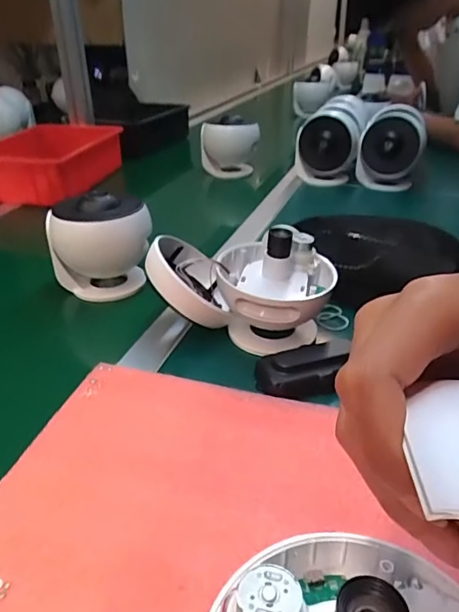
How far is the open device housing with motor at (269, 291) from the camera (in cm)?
50.0
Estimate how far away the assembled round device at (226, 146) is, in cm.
110.4
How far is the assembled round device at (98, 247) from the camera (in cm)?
60.3
